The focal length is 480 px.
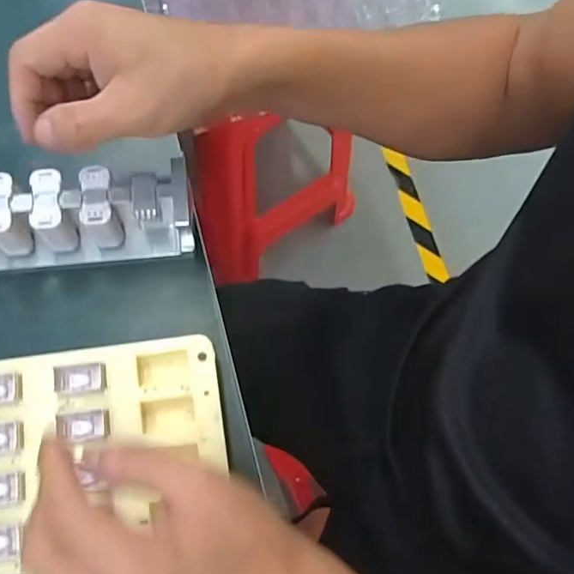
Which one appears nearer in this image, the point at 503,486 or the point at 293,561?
the point at 293,561

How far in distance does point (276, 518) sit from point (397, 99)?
0.280m

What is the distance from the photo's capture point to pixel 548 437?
27.7cm

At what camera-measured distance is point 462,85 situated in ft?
1.167

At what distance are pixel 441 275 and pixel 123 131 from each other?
1.026m

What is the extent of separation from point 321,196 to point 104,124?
2.781ft

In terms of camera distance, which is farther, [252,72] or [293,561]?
[252,72]

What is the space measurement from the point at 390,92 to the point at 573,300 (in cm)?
18.0

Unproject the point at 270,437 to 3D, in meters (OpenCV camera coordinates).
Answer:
(-0.018, 0.169, 0.511)

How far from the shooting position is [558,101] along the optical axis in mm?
349

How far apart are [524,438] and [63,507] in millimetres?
260

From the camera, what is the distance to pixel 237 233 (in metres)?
1.030

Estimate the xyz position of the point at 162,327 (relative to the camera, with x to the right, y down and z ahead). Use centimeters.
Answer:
(-9.2, 3.3, 35.1)

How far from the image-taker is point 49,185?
339mm

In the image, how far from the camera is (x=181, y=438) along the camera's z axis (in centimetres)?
29.9

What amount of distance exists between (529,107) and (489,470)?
0.807ft

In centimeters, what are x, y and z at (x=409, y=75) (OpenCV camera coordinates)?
(7.9, -13.2, 34.9)

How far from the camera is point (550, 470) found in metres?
0.276

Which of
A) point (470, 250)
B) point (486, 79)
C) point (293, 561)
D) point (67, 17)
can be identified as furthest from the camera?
point (470, 250)

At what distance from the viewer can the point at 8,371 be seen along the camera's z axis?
1.004 feet

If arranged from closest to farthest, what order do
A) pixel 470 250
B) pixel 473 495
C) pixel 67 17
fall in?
pixel 67 17
pixel 473 495
pixel 470 250

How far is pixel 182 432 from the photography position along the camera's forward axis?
0.988ft

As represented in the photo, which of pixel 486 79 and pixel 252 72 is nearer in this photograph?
pixel 252 72
